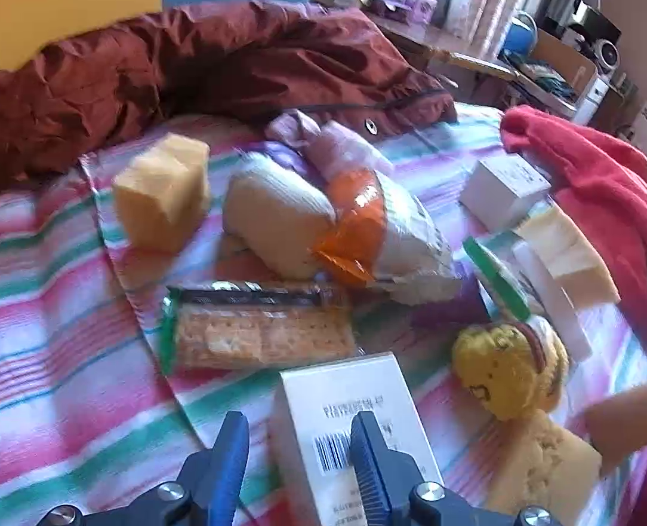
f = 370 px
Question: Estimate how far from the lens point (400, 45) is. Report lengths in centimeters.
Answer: It's 82.7 centimeters away.

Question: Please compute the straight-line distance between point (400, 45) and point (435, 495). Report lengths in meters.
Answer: My estimate is 1.000 meters.

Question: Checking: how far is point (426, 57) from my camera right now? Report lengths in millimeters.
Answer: Its depth is about 799 millimeters.

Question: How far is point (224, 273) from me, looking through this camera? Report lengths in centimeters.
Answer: Close to 21.6 centimeters.

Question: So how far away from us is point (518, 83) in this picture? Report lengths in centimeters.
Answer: I'd say 138.7 centimeters.

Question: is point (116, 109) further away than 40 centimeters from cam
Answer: no

